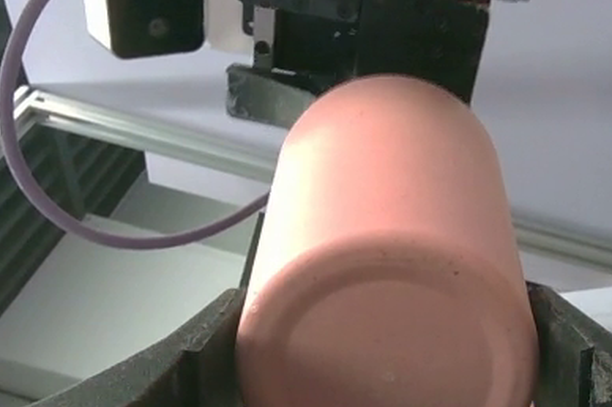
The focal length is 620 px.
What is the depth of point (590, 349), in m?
0.100
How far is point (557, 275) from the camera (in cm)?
86.5
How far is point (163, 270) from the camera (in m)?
2.971
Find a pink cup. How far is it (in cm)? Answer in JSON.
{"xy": [387, 335], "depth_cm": 11.7}
